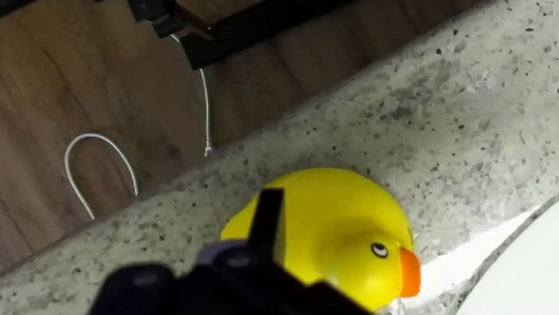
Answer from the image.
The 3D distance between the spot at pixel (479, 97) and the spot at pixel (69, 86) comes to 1.064 metres.
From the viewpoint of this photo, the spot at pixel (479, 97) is 0.256 metres away.
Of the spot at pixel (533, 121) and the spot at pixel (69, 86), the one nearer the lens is the spot at pixel (533, 121).
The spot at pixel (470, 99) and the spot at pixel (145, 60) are 0.975 metres apart.
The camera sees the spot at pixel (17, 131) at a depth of 1.184 metres.
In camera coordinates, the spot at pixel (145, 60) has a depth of 1.137 metres.
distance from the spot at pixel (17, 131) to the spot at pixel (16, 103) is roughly 0.061 metres
